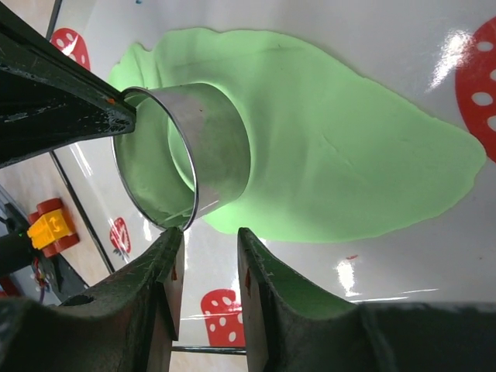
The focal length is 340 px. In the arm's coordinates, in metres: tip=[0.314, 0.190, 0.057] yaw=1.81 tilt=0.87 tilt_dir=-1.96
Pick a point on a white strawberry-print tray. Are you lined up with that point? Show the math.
White strawberry-print tray: at (453, 52)
Going straight down, the gripper lands at: (261, 206)
Offset right in the image ≈ 0.068 m
Offset up in the image ≈ 0.077 m
Image right, in the arm's axes = (cos(yaw), sin(yaw)) = (cos(1.81), sin(1.81)) = (-0.237, 0.972)
Image up, in the arm's axes = (-sin(yaw), cos(yaw)) = (-0.972, -0.237)
Move = offset right × image right + offset up × image up = 0.068 × (-0.237, 0.972) + 0.077 × (-0.972, -0.237) = (-0.091, 0.048) m
Target = tip + move = (0.314, 0.190) + (-0.091, 0.048) = (0.223, 0.238) m
Length of the move = √((-0.091)² + 0.048²) = 0.103 m
Lined up (within 0.02 m)? 0.103 ≥ 0.02, so no
